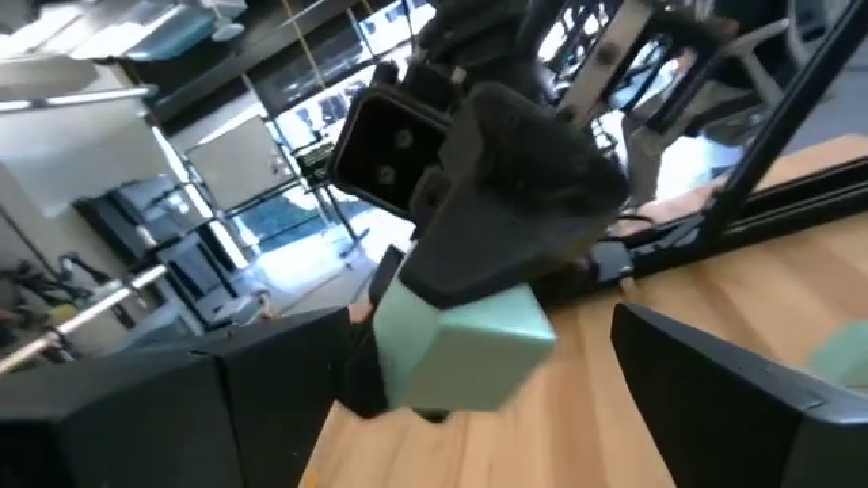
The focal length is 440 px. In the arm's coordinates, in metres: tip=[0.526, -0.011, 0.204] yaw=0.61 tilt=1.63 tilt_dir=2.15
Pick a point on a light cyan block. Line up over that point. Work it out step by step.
Light cyan block: pixel (463, 353)
Spot straight below the gripper: (479, 324)
Offset right in the picture ~ -0.006 m
Offset up in the picture ~ -0.007 m
Picture right, in the arm's axes = (cos(yaw), sin(yaw)) = (cos(0.61), sin(0.61)) = (0.820, 0.573)
Picture up, in the arm's axes = (-sin(yaw), cos(yaw)) = (-0.573, 0.820)
Move = offset right * picture right + offset up * picture up = -0.006 * (0.820, 0.573) + (-0.007) * (-0.573, 0.820) = (-0.001, -0.009) m
Goal = tip + move = (0.526, -0.011) + (-0.001, -0.009) = (0.525, -0.020) m
Distance to move = sqrt((-0.001)**2 + (-0.009)**2) = 0.009 m
Already lined up (within 0.02 m)? 0.009 < 0.02, so yes
